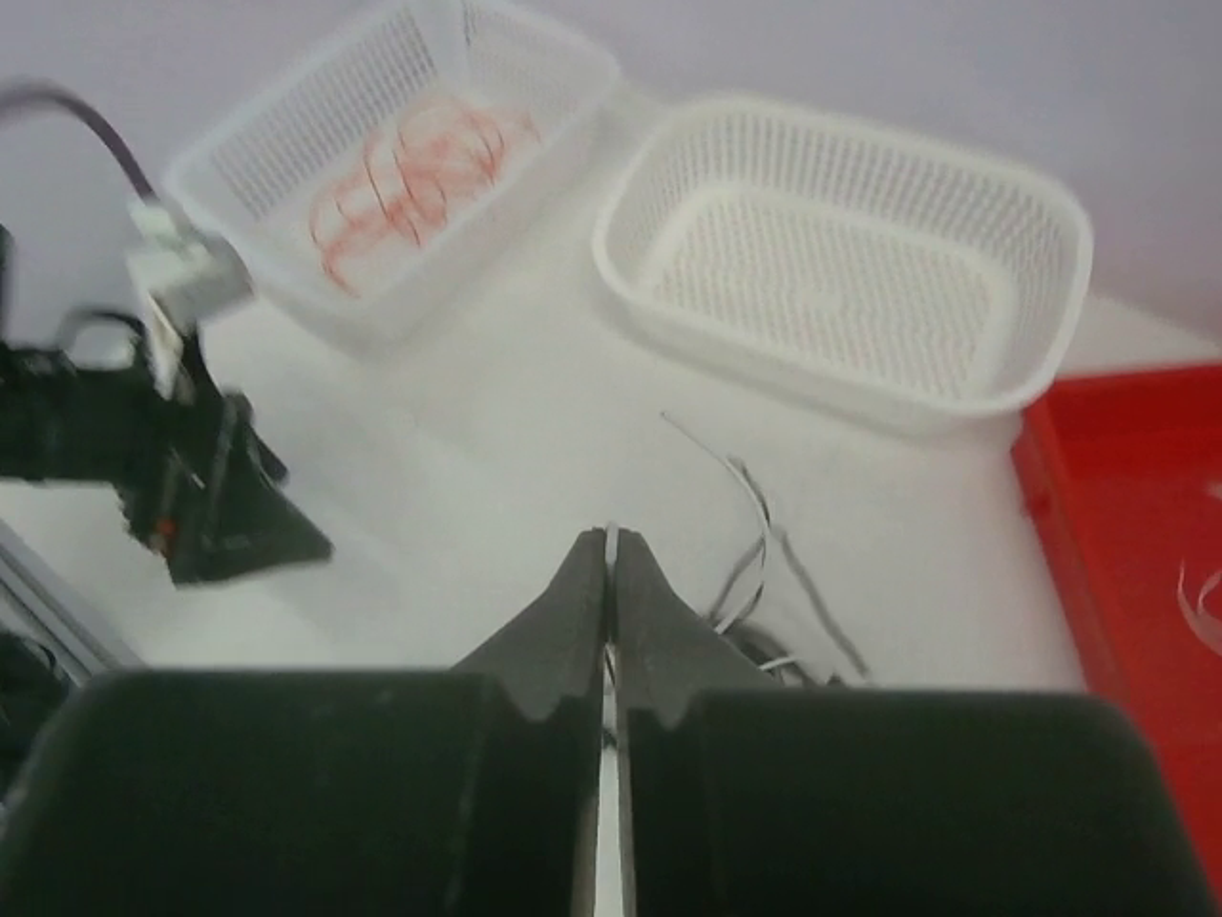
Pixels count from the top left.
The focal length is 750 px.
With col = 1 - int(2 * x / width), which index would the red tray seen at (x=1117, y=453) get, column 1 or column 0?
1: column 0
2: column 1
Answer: 1
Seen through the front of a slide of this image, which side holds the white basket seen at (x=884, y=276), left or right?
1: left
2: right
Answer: 2
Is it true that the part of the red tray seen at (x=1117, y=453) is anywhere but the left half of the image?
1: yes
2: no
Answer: 1
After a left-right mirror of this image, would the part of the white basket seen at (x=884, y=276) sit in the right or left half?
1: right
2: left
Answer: 2
